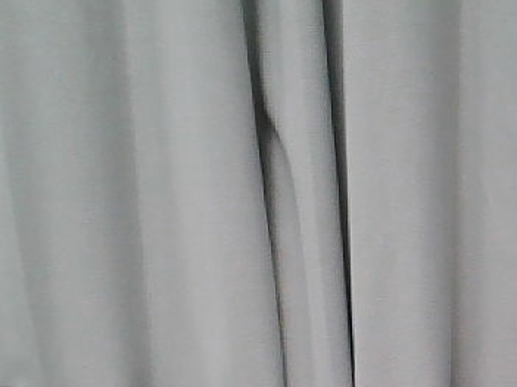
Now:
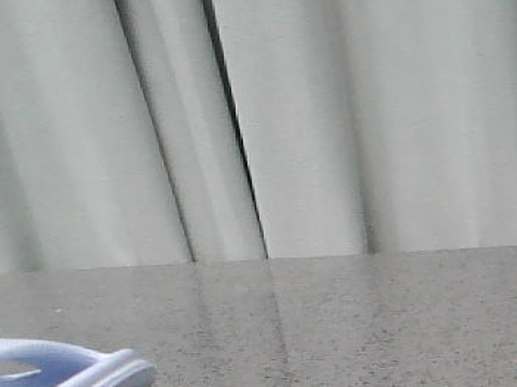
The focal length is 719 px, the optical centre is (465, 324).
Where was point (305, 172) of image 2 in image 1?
[404, 352]
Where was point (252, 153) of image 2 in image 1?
[359, 329]
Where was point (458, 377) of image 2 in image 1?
out of view
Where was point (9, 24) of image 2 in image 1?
[168, 189]
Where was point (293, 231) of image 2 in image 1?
out of view
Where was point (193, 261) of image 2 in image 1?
out of view
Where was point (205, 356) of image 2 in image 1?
out of view
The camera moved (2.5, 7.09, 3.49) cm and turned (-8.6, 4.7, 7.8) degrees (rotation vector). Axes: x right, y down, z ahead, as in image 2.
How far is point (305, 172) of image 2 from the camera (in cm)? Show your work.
In image 1: (404, 352)
Lens distortion: small
Without the rotation = (404, 352) rotated by (8.6, -4.7, -7.8) degrees = (341, 256)
Shift in y = 256 - 172 = 84 px
Pixels from centre = 256 - 324 = -68 px
Depth = (focal length * move down - pixels from centre * move ahead) / shift = (719 * 7.09 - (-68) * 3.49) / 84 = (5097.71 - (-237.32)) / 84 = 5335.03 / 84 = 63.5 cm
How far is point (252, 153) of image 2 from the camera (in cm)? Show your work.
In image 1: (359, 329)
Lens distortion: small
Without the rotation = (359, 329) rotated by (8.6, -4.7, -7.8) degrees = (291, 239)
Shift in y = 239 - 153 = 86 px
Pixels from centre = 239 - 324 = -85 px
Depth = (focal length * move down - pixels from centre * move ahead) / shift = (719 * 7.09 - (-85) * 3.49) / 86 = (5097.71 - (-296.65)) / 86 = 5394.36 / 86 = 62.7 cm
